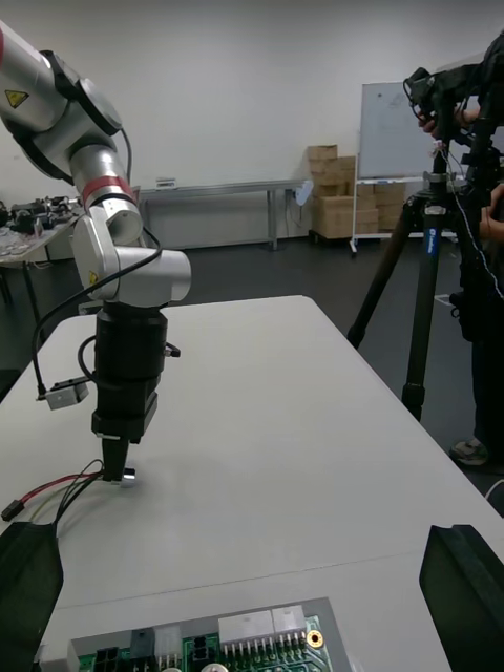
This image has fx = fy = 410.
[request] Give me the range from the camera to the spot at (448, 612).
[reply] Roughly 8.6 cm.
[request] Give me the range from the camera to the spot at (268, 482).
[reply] Roughly 54.9 cm.
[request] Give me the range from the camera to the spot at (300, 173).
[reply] Roughly 521.5 cm.
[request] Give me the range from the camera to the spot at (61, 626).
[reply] Roughly 38.6 cm.
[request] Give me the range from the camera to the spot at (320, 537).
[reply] Roughly 46.4 cm.
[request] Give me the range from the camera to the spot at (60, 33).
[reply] Roughly 439.6 cm.
